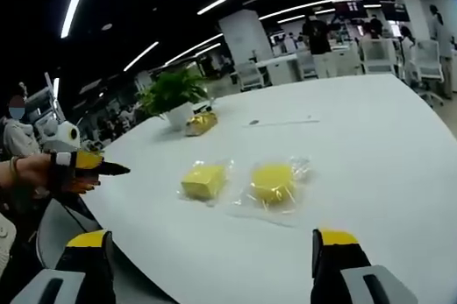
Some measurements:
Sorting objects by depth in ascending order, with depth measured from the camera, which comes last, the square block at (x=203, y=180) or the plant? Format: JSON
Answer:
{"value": "the plant"}
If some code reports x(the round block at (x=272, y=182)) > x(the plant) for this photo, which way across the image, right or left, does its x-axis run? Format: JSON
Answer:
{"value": "right"}
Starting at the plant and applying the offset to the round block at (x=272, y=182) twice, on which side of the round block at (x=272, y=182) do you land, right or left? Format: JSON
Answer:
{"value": "right"}
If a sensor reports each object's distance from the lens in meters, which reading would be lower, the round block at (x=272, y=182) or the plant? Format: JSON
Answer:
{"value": "the round block"}
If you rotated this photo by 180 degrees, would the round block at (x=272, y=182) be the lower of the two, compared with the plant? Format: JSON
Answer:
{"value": "no"}
